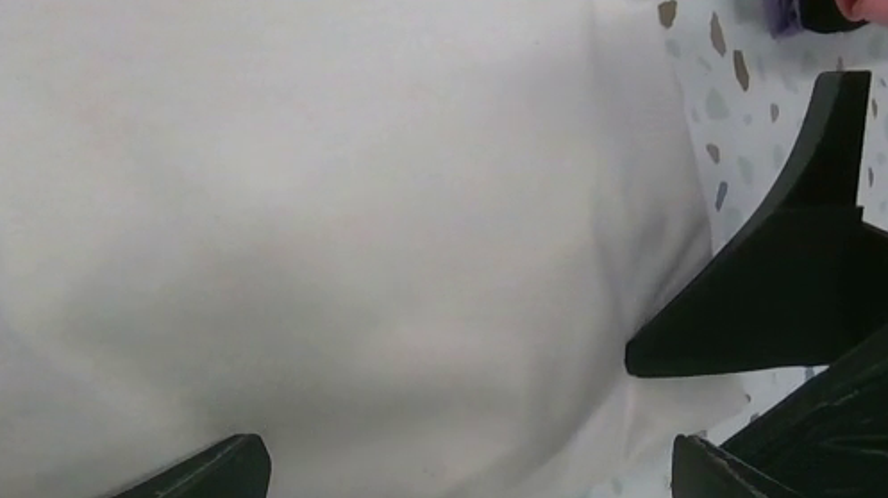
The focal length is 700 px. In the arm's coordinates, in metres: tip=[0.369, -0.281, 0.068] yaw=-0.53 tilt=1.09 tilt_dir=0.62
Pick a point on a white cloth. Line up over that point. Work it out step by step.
White cloth: pixel (324, 177)
Spot straight below the gripper: (340, 440)
Offset right in the picture ≈ -0.008 m
Offset up in the picture ≈ 0.074 m
Picture right, in the arm's axes = (cos(yaw), sin(yaw)) = (cos(-0.53), sin(-0.53)) = (0.863, -0.506)
Picture up, in the arm's axes = (-sin(yaw), cos(yaw)) = (0.506, 0.863)
Move = offset right × picture right + offset up × picture up = -0.008 × (0.863, -0.506) + 0.074 × (0.506, 0.863) = (0.031, 0.068) m
Target = tip + move = (0.369, -0.281) + (0.031, 0.068) = (0.400, -0.213) m
Length of the move = √(0.031² + 0.068²) = 0.075 m
Lined up to begin with (within 0.02 m)? 0.075 ≥ 0.02, so no
